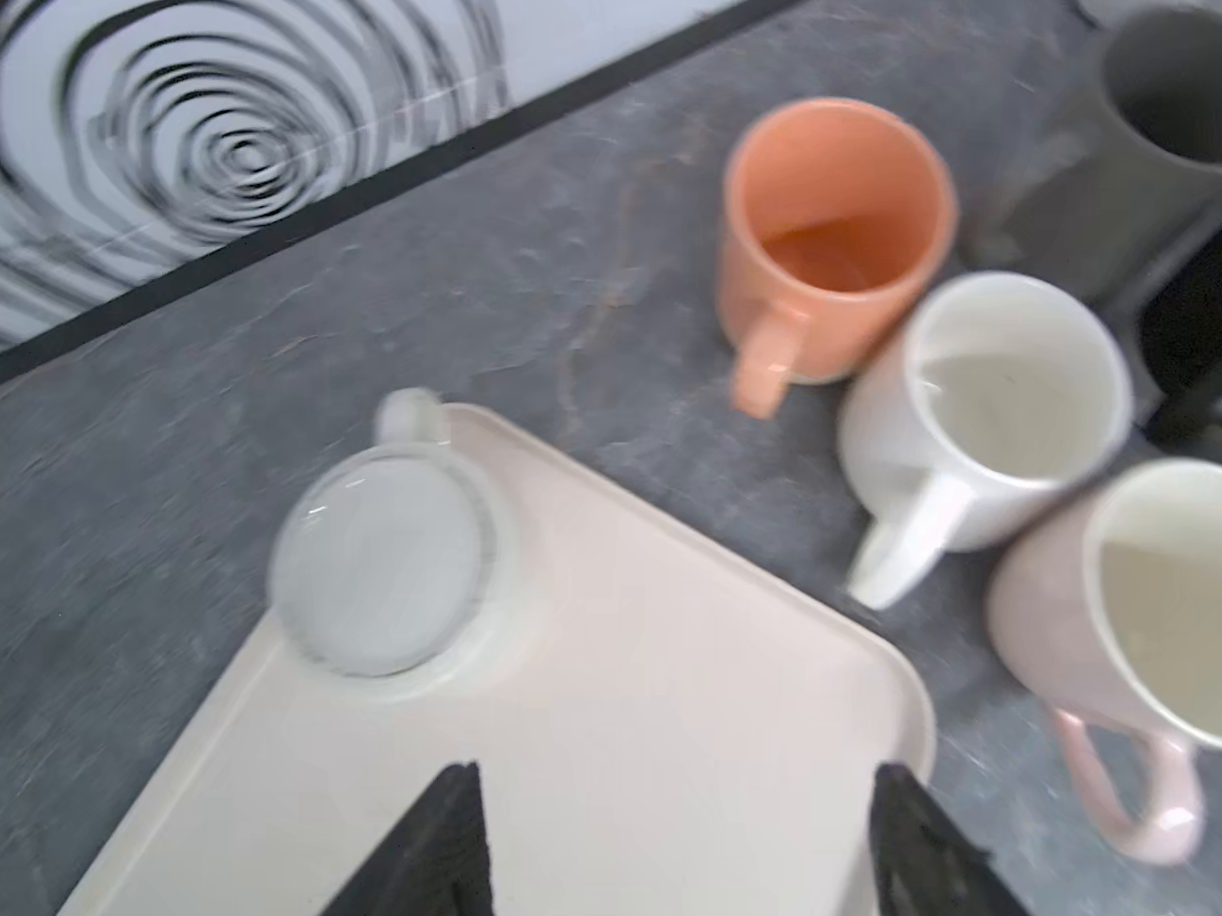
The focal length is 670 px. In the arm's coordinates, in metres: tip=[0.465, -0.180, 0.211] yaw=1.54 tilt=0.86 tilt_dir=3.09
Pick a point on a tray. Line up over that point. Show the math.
Tray: at (685, 721)
Where the gripper would land: (660, 740)
Error right in the picture ~ 0.011 m
Error up in the picture ~ 0.006 m
Picture right, in the arm's axes = (cos(yaw), sin(yaw)) = (cos(1.54), sin(1.54)) = (0.031, 1.000)
Picture up, in the arm's axes = (-sin(yaw), cos(yaw)) = (-1.000, 0.031)
Move = error right * picture right + error up * picture up = 0.011 * (0.031, 1.000) + 0.006 * (-1.000, 0.031) = (-0.006, 0.011) m
New position = tip + move = (0.465, -0.180) + (-0.006, 0.011) = (0.459, -0.169) m
Distance to move = sqrt((-0.006)**2 + 0.011**2) = 0.013 m
Lined up before moving (within 0.02 m)? 0.013 < 0.02, so yes
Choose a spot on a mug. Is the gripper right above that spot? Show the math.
Mug: at (1025, 359)
Where the gripper would land: (660, 740)
Error right in the picture ~ 0.151 m
Error up in the picture ~ 0.134 m
Picture right, in the arm's axes = (cos(yaw), sin(yaw)) = (cos(1.54), sin(1.54)) = (0.031, 1.000)
Picture up, in the arm's axes = (-sin(yaw), cos(yaw)) = (-1.000, 0.031)
Move = error right * picture right + error up * picture up = 0.151 * (0.031, 1.000) + 0.134 * (-1.000, 0.031) = (-0.129, 0.155) m
New position = tip + move = (0.465, -0.180) + (-0.129, 0.155) = (0.336, -0.025) m
Distance to move = sqrt((-0.129)**2 + 0.155**2) = 0.202 m
Lined up (within 0.02 m)? 0.202 >= 0.02, so no
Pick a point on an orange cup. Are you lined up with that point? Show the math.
Orange cup: at (838, 192)
Where the gripper would land: (660, 740)
Error right in the picture ~ 0.083 m
Error up in the picture ~ 0.218 m
Picture right, in the arm's axes = (cos(yaw), sin(yaw)) = (cos(1.54), sin(1.54)) = (0.031, 1.000)
Picture up, in the arm's axes = (-sin(yaw), cos(yaw)) = (-1.000, 0.031)
Move = error right * picture right + error up * picture up = 0.083 * (0.031, 1.000) + 0.218 * (-1.000, 0.031) = (-0.215, 0.090) m
New position = tip + move = (0.465, -0.180) + (-0.215, 0.090) = (0.250, -0.090) m
Distance to move = sqrt((-0.215)**2 + 0.090**2) = 0.233 m
Lined up (within 0.02 m)? 0.233 >= 0.02, so no
